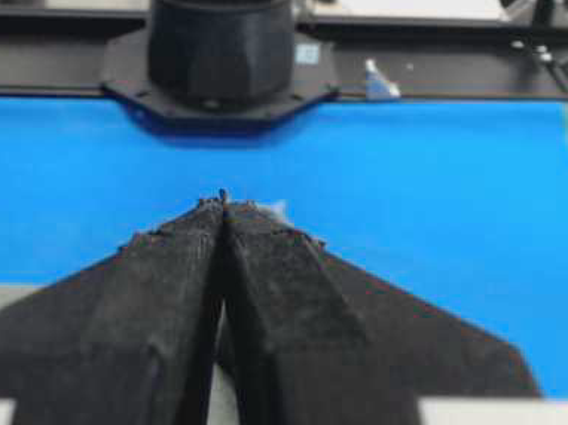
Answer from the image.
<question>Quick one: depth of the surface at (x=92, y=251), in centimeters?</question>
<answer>59.6 cm.</answer>
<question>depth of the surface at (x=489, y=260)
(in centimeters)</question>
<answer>61.8 cm.</answer>
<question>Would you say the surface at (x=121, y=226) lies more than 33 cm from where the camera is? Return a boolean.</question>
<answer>True</answer>
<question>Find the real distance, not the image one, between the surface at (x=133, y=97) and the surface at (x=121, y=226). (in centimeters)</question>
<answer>18.2 cm.</answer>
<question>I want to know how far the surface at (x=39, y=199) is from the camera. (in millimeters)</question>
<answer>649 mm.</answer>
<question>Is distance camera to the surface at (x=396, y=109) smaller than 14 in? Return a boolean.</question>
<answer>False</answer>
